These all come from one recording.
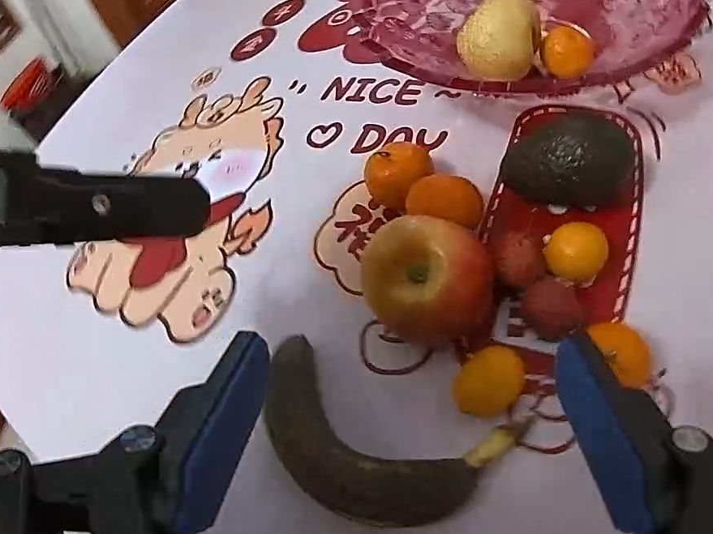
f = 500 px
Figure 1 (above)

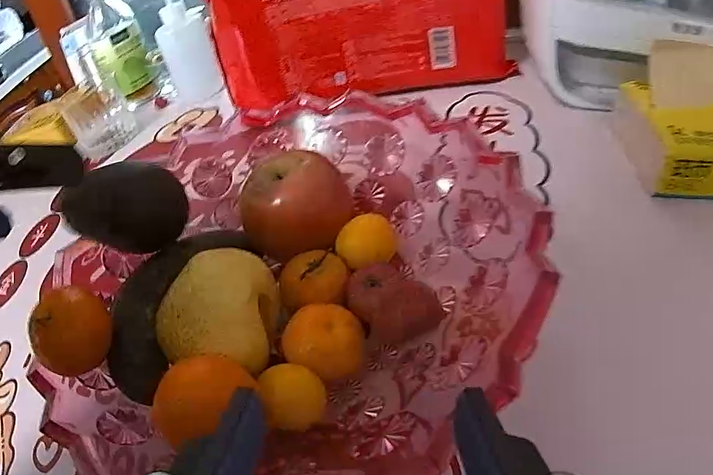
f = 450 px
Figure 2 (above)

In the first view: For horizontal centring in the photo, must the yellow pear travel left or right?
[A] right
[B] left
[B]
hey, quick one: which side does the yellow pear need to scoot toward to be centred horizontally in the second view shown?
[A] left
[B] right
[B]
